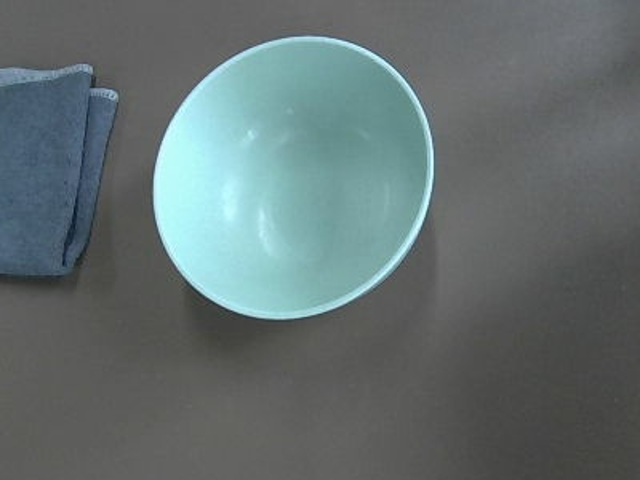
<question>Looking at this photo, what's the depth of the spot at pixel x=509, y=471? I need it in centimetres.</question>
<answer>33.5 cm</answer>
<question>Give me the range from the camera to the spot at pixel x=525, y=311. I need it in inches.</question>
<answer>13.7 in</answer>
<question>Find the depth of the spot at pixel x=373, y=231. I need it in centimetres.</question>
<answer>36.8 cm</answer>
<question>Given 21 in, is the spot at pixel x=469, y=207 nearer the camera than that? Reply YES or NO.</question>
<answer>YES</answer>
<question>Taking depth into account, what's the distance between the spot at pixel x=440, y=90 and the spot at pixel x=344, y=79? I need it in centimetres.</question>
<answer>5.9 cm</answer>
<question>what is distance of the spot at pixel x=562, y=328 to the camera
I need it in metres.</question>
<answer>0.342 m</answer>
